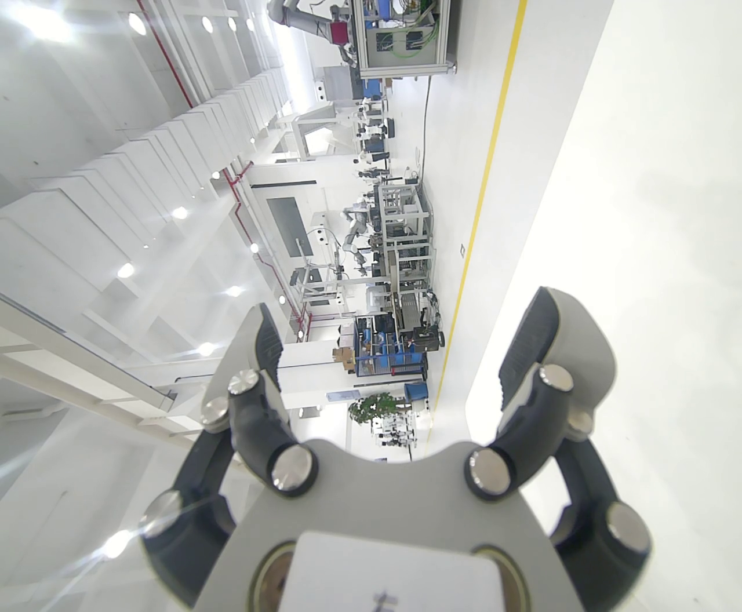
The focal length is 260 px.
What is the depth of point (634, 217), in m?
0.26
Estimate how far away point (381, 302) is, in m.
4.82
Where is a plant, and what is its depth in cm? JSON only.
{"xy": [379, 404], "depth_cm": 574.0}
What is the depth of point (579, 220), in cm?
31.6
